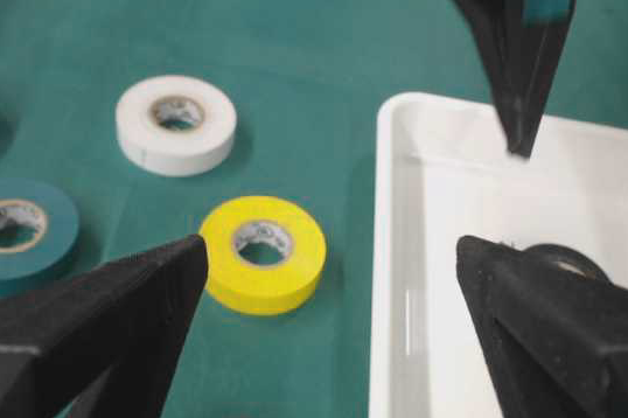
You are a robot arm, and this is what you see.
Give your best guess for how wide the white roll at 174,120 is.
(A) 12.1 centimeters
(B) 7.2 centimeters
B
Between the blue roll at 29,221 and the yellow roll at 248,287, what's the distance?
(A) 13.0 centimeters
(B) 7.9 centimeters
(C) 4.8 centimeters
A
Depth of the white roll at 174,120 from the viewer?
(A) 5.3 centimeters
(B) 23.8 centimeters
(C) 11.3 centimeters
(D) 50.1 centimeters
D
